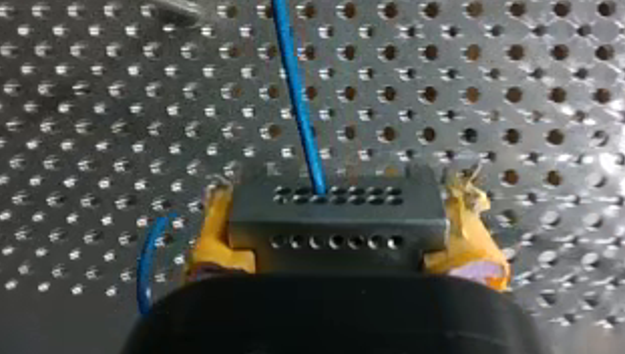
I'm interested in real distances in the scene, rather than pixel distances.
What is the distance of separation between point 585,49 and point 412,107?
8.5 cm

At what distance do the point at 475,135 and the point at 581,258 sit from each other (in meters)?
0.081

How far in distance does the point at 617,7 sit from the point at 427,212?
8.50 inches

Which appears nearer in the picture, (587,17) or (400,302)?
(400,302)

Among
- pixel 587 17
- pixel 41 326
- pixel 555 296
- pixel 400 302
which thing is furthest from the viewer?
pixel 41 326

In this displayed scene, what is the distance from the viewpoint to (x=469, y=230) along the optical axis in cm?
12.6

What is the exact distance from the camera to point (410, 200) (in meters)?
0.123

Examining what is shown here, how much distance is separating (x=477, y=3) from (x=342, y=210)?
0.203 meters

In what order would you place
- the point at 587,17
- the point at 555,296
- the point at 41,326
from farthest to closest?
the point at 41,326, the point at 555,296, the point at 587,17

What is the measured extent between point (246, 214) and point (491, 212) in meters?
0.207

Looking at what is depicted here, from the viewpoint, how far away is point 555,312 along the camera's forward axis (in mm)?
301

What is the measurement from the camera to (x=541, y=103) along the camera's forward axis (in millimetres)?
288

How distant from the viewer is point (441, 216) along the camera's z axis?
0.390 feet

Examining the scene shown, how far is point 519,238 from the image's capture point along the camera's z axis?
0.299m

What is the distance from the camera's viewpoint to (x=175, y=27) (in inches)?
12.30

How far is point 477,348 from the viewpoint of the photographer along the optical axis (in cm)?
7.6

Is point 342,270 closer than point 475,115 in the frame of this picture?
Yes

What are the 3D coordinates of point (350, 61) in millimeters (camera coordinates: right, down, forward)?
(19, -58, 300)

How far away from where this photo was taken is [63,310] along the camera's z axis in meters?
0.347

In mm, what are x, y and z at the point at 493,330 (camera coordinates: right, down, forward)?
(24, 21, 80)

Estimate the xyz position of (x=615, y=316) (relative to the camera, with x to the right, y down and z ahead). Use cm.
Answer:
(15.2, 7.0, 29.7)

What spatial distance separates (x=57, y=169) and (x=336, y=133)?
154 millimetres
